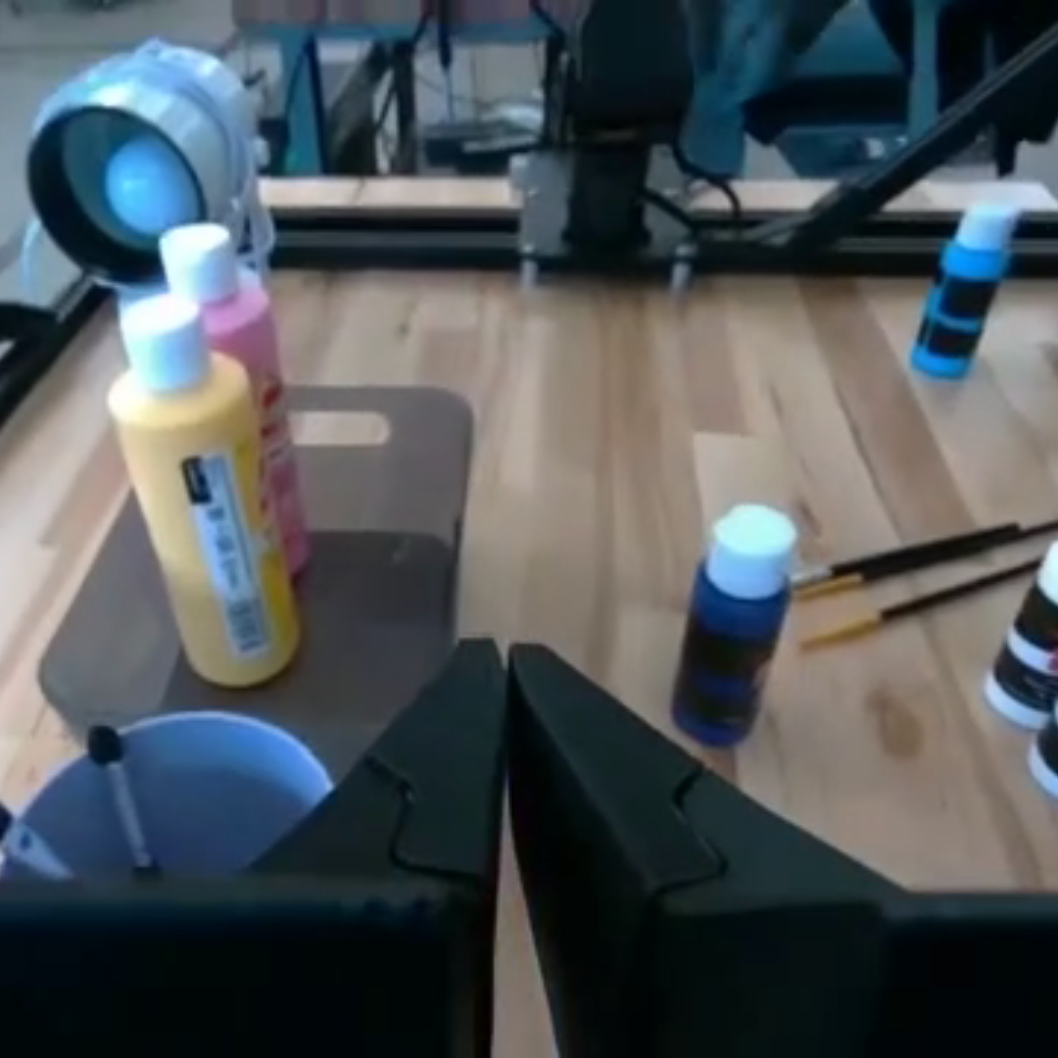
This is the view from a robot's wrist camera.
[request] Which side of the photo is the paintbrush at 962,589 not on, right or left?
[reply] left
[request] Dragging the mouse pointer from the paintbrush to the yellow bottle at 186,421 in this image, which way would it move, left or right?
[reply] left
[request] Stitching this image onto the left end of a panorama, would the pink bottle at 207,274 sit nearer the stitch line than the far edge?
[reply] no
